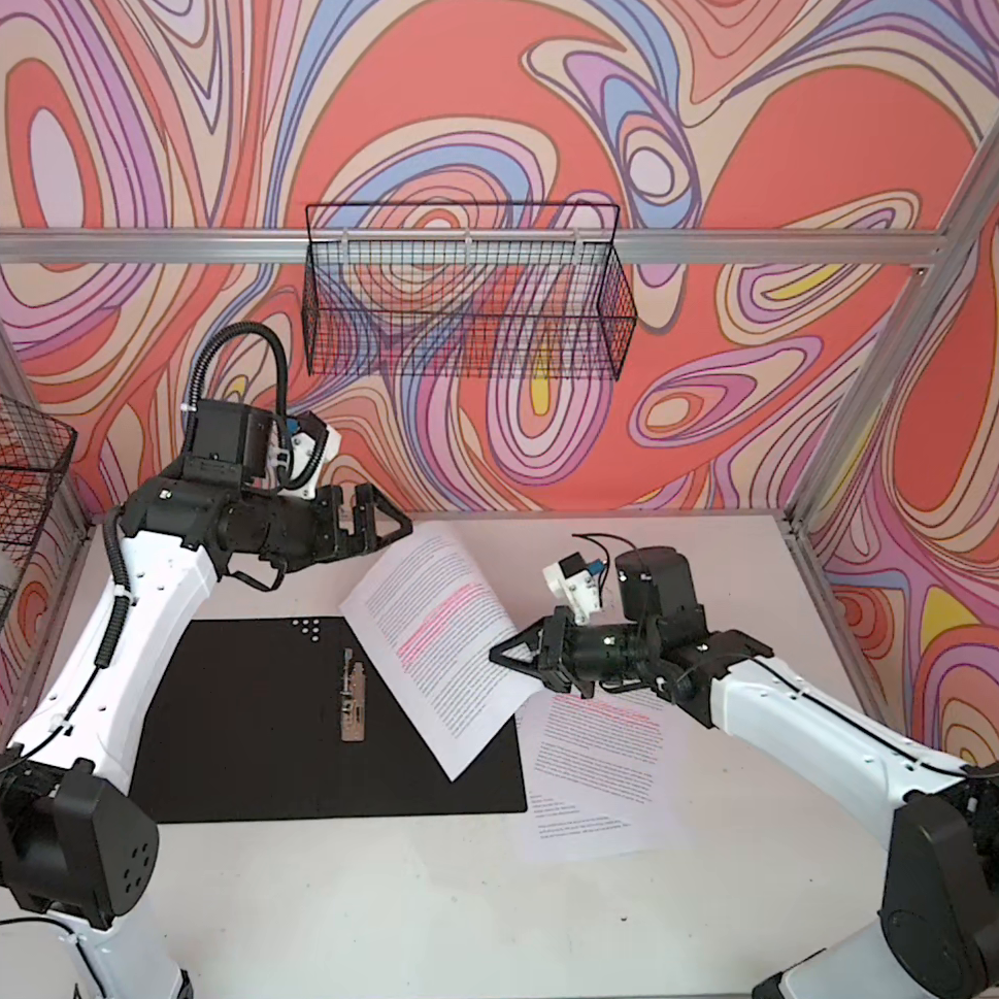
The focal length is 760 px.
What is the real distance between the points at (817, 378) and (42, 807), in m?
1.126
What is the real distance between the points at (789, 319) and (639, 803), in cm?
67.9
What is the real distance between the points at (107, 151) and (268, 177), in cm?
18.0
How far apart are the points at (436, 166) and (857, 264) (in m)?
0.559
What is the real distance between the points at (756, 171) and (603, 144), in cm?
18.4
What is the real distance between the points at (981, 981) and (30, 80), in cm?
112.4
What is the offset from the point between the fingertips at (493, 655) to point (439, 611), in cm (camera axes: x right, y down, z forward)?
-5.7, -4.6, 5.9
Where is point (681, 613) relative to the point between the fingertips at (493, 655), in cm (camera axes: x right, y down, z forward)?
15.5, -5.0, -14.8
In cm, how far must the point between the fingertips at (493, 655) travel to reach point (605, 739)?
24.8
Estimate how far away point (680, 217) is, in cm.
93.0
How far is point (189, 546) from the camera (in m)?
0.544
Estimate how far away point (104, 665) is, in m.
0.489
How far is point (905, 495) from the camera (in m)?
1.035
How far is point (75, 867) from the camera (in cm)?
46.5
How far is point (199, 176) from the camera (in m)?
0.886
